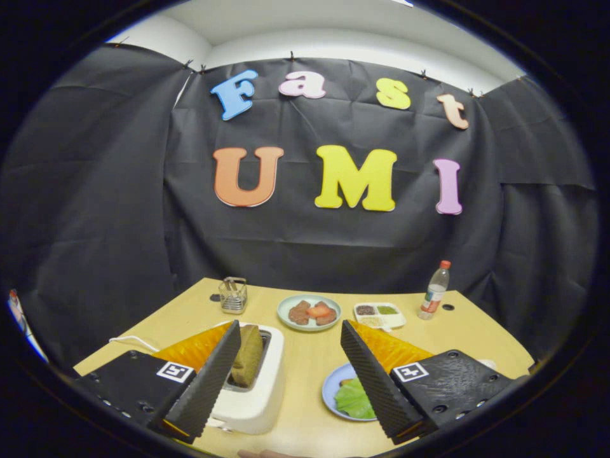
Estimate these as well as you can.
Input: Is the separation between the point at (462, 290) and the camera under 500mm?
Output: nope
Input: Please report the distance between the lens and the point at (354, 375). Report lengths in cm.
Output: Depth: 31cm.
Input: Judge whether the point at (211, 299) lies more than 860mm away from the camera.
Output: nope
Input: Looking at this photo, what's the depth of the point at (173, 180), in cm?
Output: About 78cm.
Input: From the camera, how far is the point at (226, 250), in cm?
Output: The point at (226, 250) sits about 86cm away.
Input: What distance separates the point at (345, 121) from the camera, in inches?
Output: Looks like 32in.
